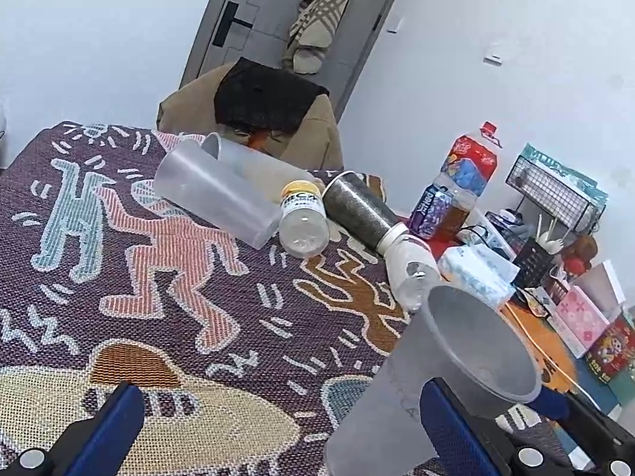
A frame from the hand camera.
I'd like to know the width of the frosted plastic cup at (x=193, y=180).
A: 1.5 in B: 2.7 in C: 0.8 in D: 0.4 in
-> B
